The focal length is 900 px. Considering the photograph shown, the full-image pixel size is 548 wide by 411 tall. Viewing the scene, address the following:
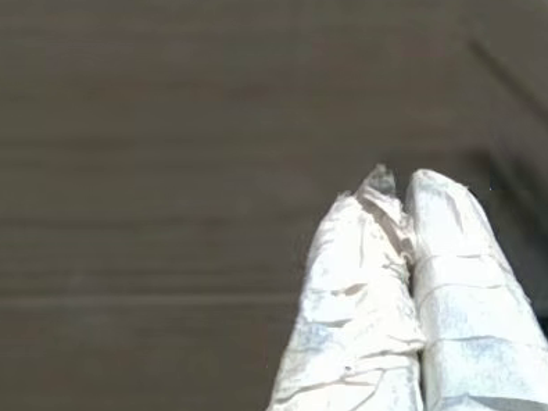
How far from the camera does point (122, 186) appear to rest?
1.286 feet

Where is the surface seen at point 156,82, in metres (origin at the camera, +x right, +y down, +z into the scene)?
(-0.048, -0.049, 0.376)

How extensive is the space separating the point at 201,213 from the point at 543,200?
232mm

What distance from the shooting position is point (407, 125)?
38.2cm

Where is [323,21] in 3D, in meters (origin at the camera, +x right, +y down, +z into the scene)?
(0.021, -0.073, 0.367)

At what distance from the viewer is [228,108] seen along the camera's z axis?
0.380 metres

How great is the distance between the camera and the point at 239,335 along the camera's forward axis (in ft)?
1.372

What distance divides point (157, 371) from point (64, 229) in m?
0.081

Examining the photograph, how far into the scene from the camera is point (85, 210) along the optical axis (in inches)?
15.56

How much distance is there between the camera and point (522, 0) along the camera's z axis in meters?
0.199

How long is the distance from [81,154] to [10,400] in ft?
0.425

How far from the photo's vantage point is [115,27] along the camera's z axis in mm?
368

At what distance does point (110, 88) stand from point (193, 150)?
0.140ft

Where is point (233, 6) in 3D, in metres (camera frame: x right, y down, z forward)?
(-0.016, -0.079, 0.366)

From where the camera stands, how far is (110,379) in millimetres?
425

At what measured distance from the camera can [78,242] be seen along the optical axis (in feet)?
1.314
